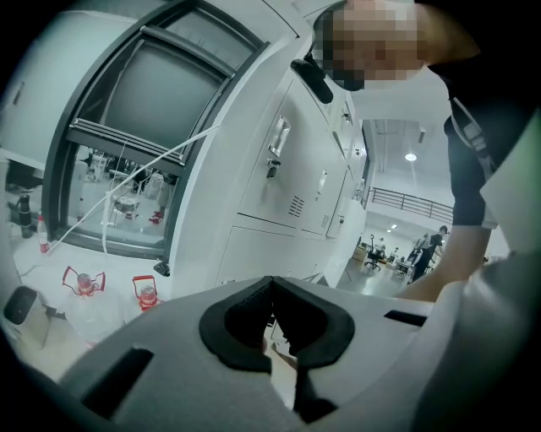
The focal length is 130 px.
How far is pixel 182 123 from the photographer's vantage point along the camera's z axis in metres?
0.671

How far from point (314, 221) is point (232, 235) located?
0.388m

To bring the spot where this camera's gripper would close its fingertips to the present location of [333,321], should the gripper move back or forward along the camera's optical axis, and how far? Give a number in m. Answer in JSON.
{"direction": "back", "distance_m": 0.061}

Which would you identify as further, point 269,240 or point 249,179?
point 269,240

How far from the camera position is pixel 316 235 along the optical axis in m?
0.602

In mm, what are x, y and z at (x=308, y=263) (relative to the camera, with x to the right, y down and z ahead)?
(208, 265, 640)

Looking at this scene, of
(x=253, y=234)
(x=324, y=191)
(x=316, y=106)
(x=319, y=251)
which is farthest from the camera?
(x=319, y=251)

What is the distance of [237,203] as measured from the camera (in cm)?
26.9

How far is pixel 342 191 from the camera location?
70.8cm

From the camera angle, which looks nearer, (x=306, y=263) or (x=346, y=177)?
(x=306, y=263)

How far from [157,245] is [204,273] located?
0.845 meters

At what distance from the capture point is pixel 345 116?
48.6 cm

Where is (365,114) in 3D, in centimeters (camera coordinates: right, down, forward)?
(136.2, -143.3, 127.5)

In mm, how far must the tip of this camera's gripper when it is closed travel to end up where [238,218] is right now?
194

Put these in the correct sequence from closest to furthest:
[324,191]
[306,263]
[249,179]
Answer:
[249,179] → [324,191] → [306,263]

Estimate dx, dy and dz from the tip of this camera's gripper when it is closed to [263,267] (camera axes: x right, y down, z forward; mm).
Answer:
(-29, 117, 276)

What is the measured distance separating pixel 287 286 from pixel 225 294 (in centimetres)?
4.5

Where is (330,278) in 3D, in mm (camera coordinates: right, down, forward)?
(518, 552, 956)

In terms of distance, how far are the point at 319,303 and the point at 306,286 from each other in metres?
0.023

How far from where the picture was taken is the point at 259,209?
1.038ft

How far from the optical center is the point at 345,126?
0.550m

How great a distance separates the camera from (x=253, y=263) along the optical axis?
13.77 inches

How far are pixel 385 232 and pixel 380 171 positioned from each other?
3048 millimetres

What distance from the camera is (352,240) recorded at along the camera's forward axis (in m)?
1.052

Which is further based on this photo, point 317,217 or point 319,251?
point 319,251

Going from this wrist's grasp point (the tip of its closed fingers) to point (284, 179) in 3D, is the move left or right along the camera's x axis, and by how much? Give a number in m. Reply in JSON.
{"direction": "right", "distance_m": 0.032}

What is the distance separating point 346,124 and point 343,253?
3.156 feet
